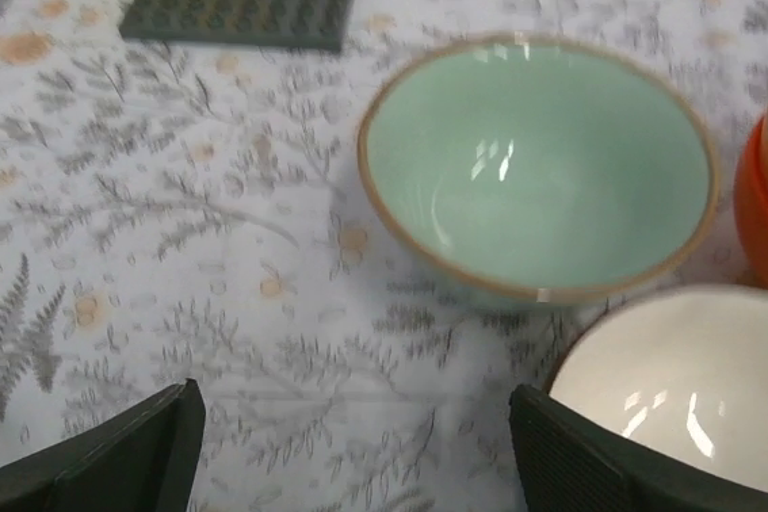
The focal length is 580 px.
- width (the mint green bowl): 118 mm
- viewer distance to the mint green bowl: 239 mm
